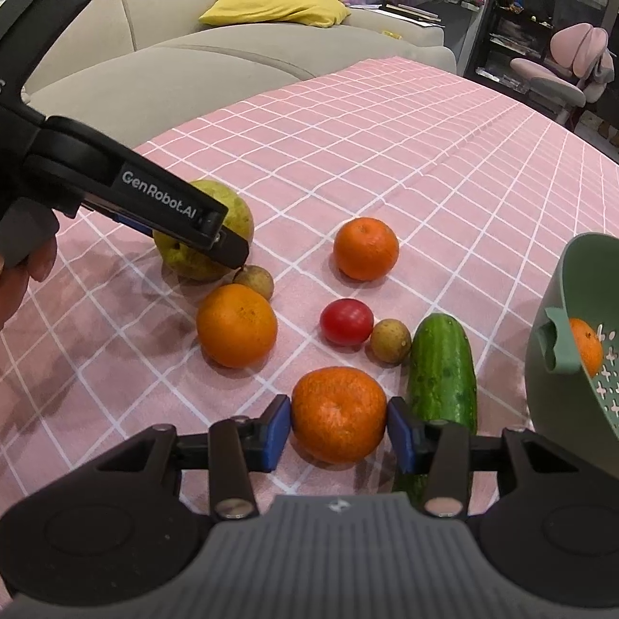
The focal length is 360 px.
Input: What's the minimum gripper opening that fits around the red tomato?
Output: about 3.1 centimeters
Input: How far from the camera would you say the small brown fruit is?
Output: about 19.8 centimeters
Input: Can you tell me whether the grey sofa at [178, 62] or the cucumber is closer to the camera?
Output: the cucumber
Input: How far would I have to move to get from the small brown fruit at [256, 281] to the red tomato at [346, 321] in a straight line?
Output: about 5.6 centimeters
